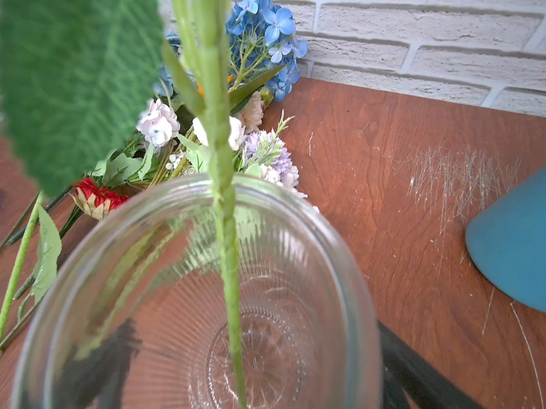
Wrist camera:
Is a right pan the correct fix for the white bloom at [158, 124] being off-centre? Return JSON.
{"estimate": "no"}

If a caption for this image read 'the teal cylinder vase is on the right, the white bloom is on the left', would the caption contain an error? Return JSON.
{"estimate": "no"}

If both were the same real size, which would look bigger in the photo: the white bloom or the teal cylinder vase? Return JSON.
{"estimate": "the teal cylinder vase"}

If you were moving the teal cylinder vase instead, would you move it left or right, as the camera sees it, to put it dead centre? Return JSON.
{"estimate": "left"}

